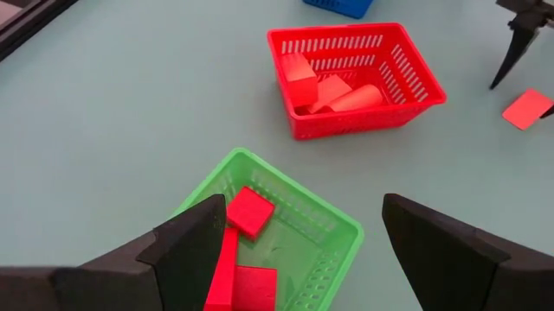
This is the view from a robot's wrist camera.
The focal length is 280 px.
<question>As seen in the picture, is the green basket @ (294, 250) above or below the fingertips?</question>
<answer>In the picture, the green basket @ (294, 250) is below the fingertips.</answer>
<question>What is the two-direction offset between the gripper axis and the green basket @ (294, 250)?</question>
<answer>Move 0.003 meters to the right and 0.099 meters down.</answer>
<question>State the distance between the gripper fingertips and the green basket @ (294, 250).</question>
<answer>Around 0.141 meters to the green basket @ (294, 250).</answer>
